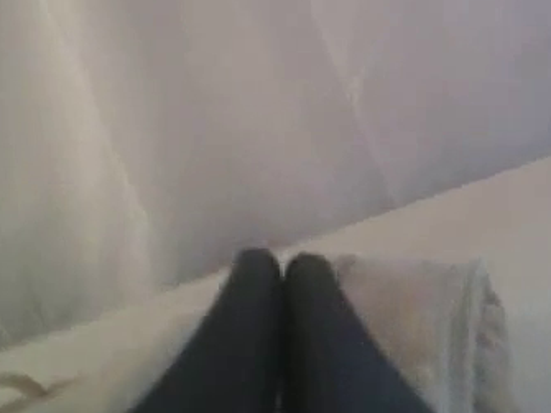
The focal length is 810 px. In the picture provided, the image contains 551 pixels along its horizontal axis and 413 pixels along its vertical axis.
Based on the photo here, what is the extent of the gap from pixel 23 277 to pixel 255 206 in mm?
265

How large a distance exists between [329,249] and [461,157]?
18.2 centimetres

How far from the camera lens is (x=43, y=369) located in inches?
29.00

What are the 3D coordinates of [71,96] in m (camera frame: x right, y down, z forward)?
(-0.205, -0.110, 0.809)

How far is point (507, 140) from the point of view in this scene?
802 mm

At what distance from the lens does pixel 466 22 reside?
0.762 metres

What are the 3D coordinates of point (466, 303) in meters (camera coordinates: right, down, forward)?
(0.071, 0.036, 0.311)

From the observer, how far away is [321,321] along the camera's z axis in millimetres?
97

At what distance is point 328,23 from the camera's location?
76.7 cm

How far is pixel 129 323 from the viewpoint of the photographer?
2.454 feet

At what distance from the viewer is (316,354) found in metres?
0.091

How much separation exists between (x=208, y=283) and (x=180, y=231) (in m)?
0.107

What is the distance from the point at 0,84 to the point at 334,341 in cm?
78.5

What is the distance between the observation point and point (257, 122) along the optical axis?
2.639 feet

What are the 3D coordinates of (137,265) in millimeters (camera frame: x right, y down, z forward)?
(-144, 61, 867)

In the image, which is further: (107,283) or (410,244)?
(107,283)

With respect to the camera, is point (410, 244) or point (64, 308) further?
point (64, 308)

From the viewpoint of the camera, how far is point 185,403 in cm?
8.0

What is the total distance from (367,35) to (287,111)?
0.358 ft

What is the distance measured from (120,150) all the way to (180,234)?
0.349 ft

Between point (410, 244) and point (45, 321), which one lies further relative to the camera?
point (45, 321)
